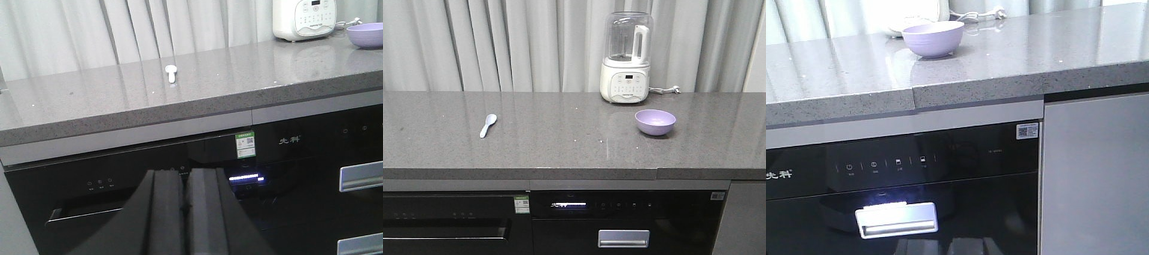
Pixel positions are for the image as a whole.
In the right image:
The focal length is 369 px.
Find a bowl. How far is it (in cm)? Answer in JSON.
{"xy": [933, 39], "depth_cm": 73.7}
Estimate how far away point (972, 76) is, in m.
0.64
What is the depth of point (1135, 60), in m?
0.62
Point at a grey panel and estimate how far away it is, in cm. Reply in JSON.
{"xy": [1113, 217], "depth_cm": 78.0}
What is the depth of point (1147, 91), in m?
0.66
